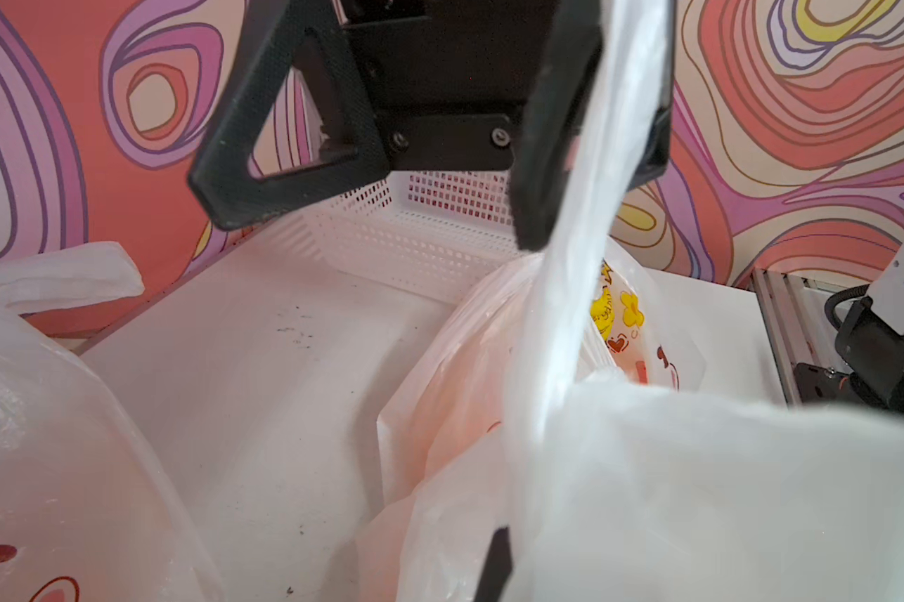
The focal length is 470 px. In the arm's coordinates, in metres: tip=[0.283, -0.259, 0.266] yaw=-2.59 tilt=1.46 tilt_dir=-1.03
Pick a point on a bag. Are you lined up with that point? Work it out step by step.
Bag: at (30, 581)
Going straight down, the gripper lands: below the picture
Gap right in the picture ≈ -0.219 m
Gap up in the picture ≈ 0.066 m
Picture right, in the arm's axes = (cos(yaw), sin(yaw)) = (cos(-2.59), sin(-2.59)) = (-0.852, -0.524)
Picture up, in the arm's axes = (-sin(yaw), cos(yaw)) = (0.524, -0.852)
Move = gap right × picture right + gap up × picture up = -0.219 × (-0.852, -0.524) + 0.066 × (0.524, -0.852) = (0.221, 0.059) m
Goal = tip + move = (0.283, -0.259) + (0.221, 0.059) = (0.504, -0.200) m
Length of the move = √(0.221² + 0.059²) = 0.229 m
Lined up (within 0.02 m)? 0.229 ≥ 0.02, so no
